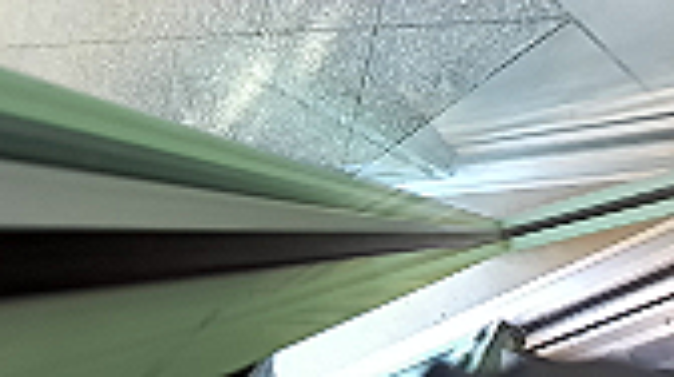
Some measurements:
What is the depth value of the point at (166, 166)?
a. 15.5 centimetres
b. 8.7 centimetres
a. 15.5 centimetres
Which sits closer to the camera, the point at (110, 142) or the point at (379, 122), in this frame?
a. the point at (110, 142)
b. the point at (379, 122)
a. the point at (110, 142)
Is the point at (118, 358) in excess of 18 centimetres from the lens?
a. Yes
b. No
b. No
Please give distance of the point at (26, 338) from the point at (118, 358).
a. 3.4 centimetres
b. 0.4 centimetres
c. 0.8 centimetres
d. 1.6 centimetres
a. 3.4 centimetres
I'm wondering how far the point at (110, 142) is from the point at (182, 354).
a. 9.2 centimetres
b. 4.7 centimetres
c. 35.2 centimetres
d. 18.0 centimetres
a. 9.2 centimetres
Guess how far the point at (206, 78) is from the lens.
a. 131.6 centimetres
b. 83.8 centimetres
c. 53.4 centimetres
a. 131.6 centimetres
